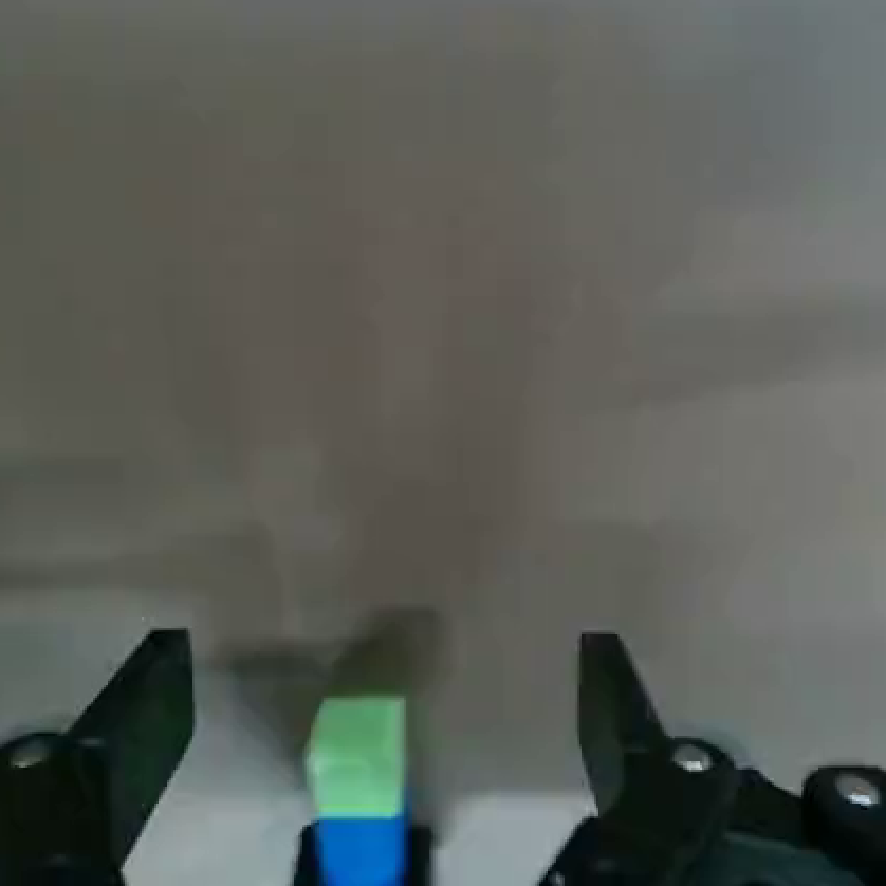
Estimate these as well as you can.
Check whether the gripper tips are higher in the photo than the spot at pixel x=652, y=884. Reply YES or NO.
YES
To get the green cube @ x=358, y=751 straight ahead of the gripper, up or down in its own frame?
down
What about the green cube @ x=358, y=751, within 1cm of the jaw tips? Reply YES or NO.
NO
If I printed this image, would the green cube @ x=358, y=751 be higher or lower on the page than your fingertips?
lower
